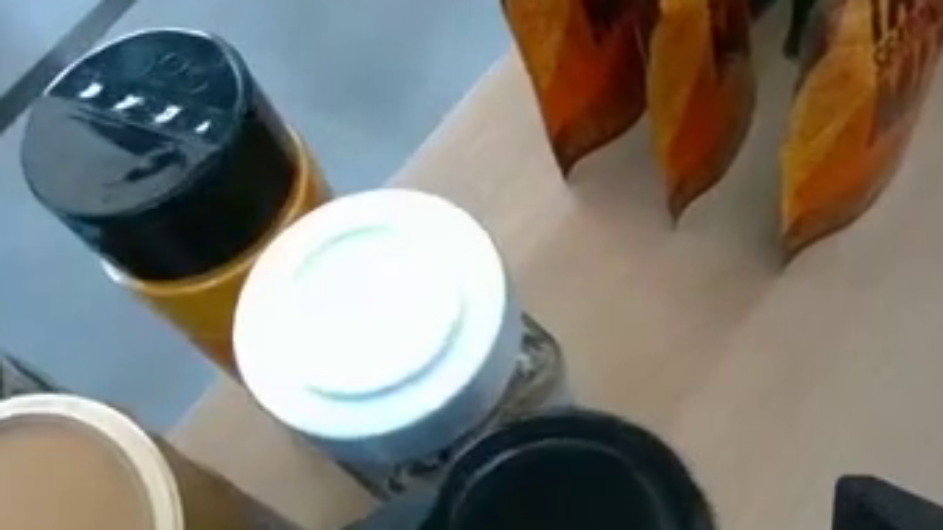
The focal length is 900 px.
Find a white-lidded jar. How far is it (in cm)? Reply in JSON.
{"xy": [392, 353], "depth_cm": 13.5}
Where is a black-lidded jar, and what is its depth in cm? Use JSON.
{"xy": [165, 159], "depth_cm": 15.7}
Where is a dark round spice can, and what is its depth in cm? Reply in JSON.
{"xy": [572, 500], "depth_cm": 12.8}
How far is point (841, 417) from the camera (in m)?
0.232
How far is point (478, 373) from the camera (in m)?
0.134
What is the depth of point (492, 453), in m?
0.132
